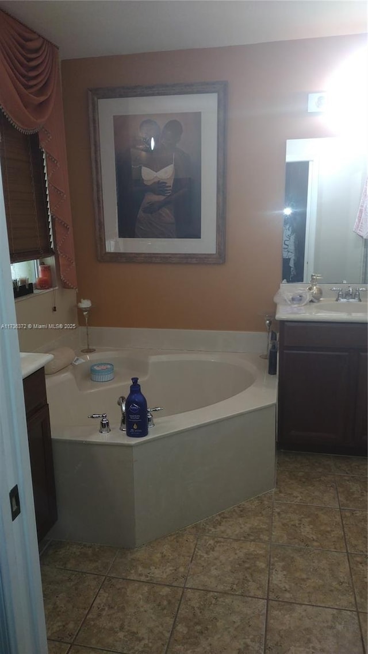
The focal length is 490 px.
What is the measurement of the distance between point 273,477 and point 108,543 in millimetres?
905

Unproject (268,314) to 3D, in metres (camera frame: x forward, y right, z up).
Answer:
(3.15, 0.55, 0.08)

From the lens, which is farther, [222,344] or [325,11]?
[222,344]

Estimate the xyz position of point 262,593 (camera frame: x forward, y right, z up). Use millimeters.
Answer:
(1898, 305, -1039)

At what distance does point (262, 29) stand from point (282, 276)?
54.9 inches

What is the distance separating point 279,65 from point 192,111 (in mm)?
566

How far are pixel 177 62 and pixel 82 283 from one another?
60.3 inches

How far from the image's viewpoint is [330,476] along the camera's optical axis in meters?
2.68

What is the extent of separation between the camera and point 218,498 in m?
2.38

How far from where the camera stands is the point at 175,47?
9.54ft

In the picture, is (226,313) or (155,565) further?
(226,313)

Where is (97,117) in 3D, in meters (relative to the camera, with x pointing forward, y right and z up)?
(3.13, -0.55, 1.34)

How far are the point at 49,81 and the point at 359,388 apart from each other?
2.45 metres

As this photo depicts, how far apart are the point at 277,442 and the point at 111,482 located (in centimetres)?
116

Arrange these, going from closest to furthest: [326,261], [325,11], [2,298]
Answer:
[2,298] < [325,11] < [326,261]

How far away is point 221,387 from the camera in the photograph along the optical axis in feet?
10.3

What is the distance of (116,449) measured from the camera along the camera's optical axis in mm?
2100

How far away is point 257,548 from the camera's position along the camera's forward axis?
2148mm

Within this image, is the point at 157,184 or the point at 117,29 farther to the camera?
the point at 157,184

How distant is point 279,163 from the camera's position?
2990 millimetres

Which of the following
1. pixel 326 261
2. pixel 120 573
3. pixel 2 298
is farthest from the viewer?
pixel 326 261

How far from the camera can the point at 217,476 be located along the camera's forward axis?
2.36 m

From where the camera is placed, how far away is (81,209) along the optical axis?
3.30 metres
